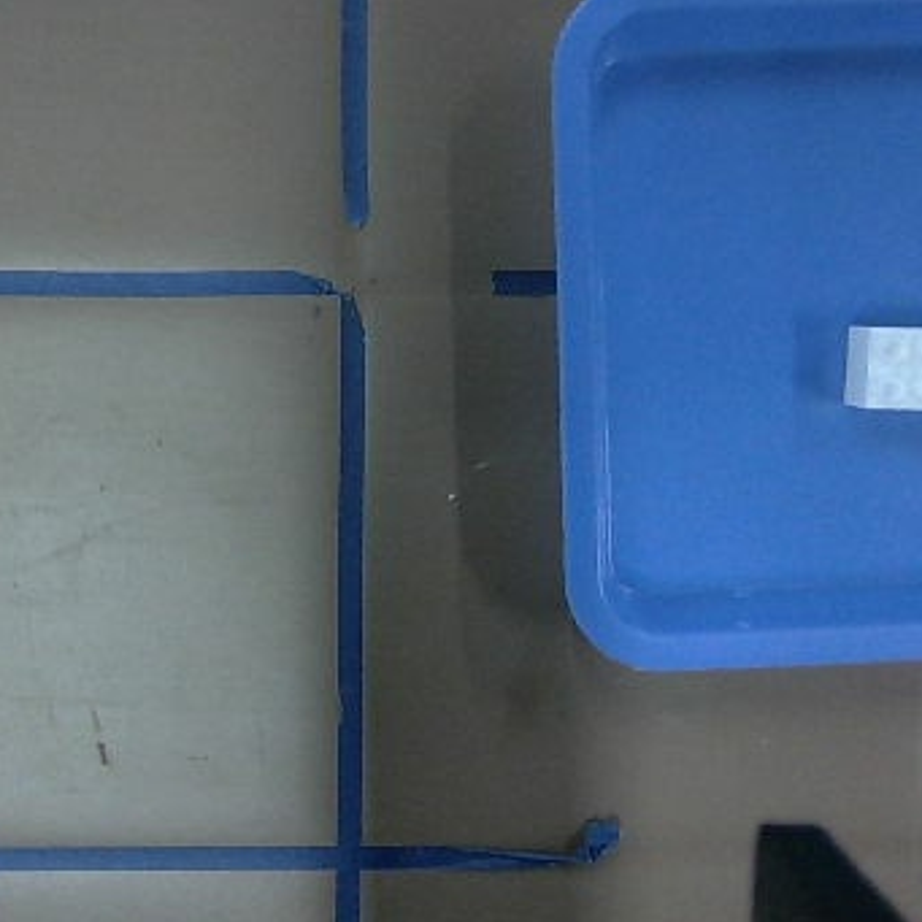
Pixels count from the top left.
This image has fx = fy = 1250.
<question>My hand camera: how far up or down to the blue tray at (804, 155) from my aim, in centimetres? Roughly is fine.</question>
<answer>up 11</answer>
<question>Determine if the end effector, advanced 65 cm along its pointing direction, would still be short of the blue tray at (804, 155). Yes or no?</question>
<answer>No</answer>
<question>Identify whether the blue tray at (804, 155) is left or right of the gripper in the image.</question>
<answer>right</answer>
